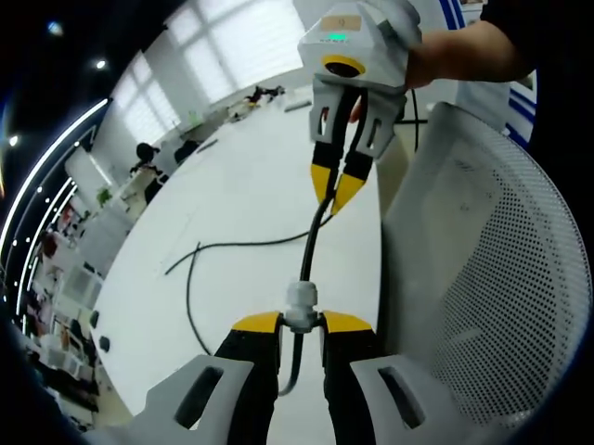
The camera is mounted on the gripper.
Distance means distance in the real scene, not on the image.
Q: Report the point-to-point distance between point (346, 117) and point (422, 104). Round it. Answer in a sentence.
A: The distance is about 2.35m.
Q: The gland located at (302, 304) is less than 0.06m from camera, true? Write 1 for yes and 0 for no.
A: 0
Q: Is point (254, 236) nearer than 0.19m to the camera or not? Write 1 for yes and 0 for no.
A: 0
Q: More than 0.21m between the camera and point (183, 251)? Write 1 for yes and 0 for no.
A: 1
Q: depth from camera for point (218, 317)
Round it. Answer in a sentence.
A: It's 0.32m away.
Q: Point (183, 251) to the gland located at (302, 304), how far? Round it. Answer in a sentence.
A: My estimate is 0.50m.
